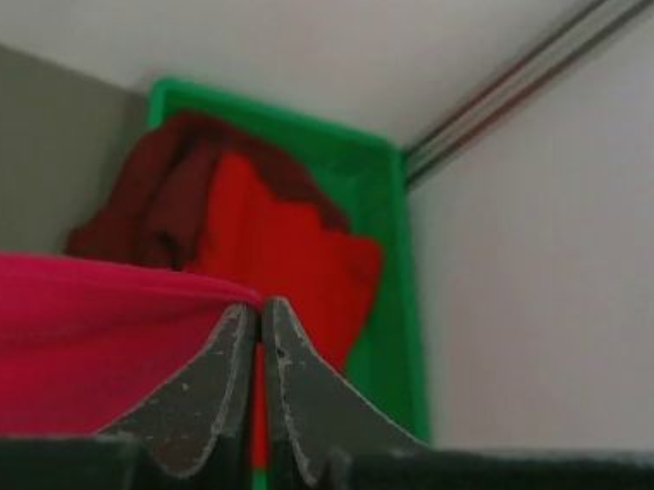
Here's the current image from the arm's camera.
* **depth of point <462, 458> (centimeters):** 3.5
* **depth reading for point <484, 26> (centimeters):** 53.2
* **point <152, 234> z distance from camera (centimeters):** 44.9
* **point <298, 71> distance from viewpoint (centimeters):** 58.4
